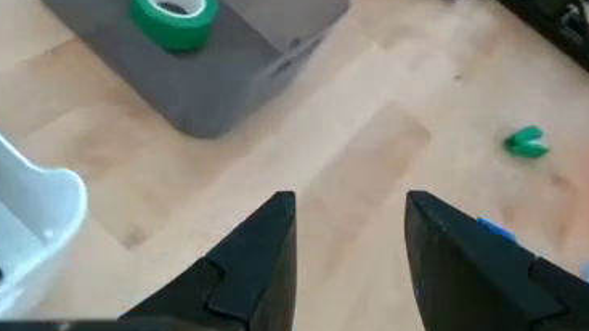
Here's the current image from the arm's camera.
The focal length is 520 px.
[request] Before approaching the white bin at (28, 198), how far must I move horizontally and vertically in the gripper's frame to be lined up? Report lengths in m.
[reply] Left 0.143 meters / down 0.067 meters.
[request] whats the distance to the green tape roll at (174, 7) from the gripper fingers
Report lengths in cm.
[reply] 31.2 centimeters.
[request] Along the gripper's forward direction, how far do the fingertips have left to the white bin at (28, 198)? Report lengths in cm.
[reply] 12.5 centimeters.
